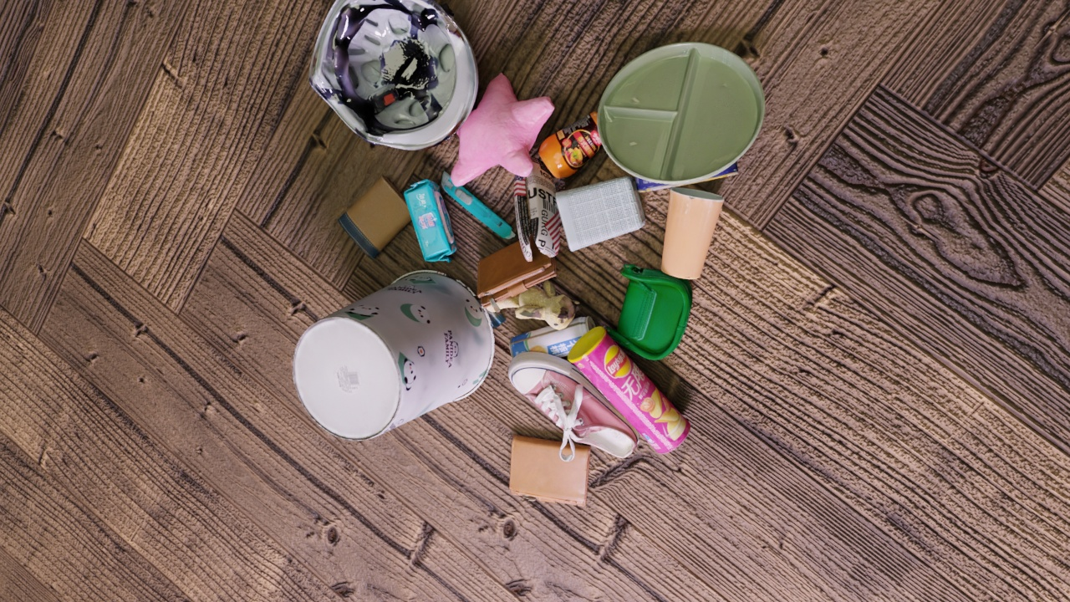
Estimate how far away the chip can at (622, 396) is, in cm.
116.0
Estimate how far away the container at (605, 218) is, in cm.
114.2
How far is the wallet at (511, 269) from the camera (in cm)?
118.8
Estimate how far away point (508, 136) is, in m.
1.122
